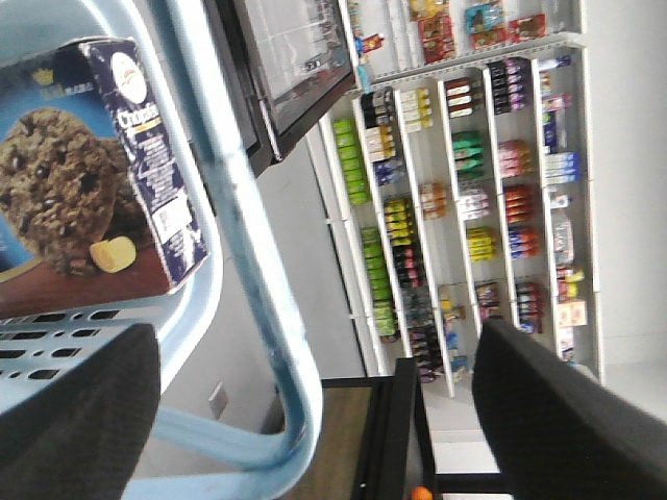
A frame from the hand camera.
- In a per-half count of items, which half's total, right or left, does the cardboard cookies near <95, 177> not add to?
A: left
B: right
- B: right
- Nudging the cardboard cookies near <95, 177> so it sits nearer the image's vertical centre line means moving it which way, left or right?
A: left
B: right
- B: right
